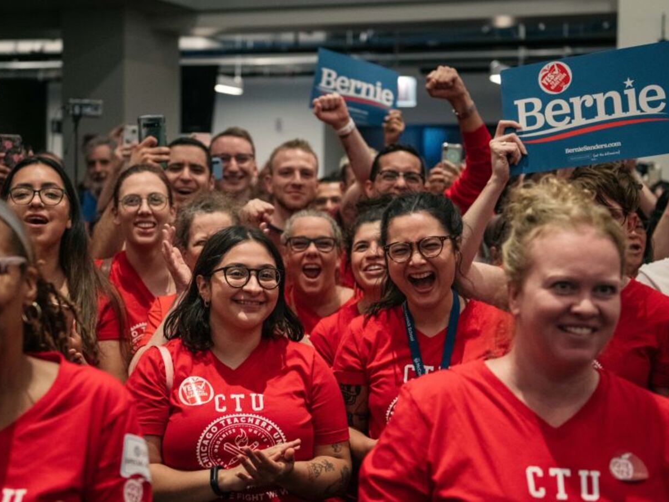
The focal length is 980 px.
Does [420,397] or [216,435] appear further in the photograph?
[216,435]

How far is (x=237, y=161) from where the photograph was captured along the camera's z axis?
19.8 ft

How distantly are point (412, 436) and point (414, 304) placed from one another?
1079 mm

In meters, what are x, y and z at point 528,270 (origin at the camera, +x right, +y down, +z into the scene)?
(0.43, 0.04, 2.16)

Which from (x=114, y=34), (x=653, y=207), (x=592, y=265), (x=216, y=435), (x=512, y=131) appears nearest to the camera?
(x=592, y=265)

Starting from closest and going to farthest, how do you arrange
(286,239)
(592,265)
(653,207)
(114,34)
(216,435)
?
(592,265), (216,435), (286,239), (653,207), (114,34)

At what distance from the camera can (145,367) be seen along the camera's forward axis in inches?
119

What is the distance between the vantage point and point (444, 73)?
3874mm

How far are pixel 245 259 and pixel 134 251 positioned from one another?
1.20m

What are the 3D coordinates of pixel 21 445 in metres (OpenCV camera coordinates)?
(-0.63, 0.39, 1.97)

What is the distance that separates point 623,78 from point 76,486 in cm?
242

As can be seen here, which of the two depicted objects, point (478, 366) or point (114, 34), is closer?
point (478, 366)

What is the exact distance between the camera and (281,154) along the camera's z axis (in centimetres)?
560

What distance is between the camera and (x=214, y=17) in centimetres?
1140

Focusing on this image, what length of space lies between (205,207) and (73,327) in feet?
3.57

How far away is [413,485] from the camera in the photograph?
2.14 m

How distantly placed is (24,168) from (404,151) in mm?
1988

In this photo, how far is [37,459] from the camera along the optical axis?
77.5 inches

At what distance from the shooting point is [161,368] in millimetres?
3006

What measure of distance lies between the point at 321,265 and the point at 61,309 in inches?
75.5

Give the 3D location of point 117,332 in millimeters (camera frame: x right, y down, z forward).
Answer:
(-784, 295, 3537)

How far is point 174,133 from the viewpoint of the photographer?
12020 mm

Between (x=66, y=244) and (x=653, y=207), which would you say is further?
(x=653, y=207)
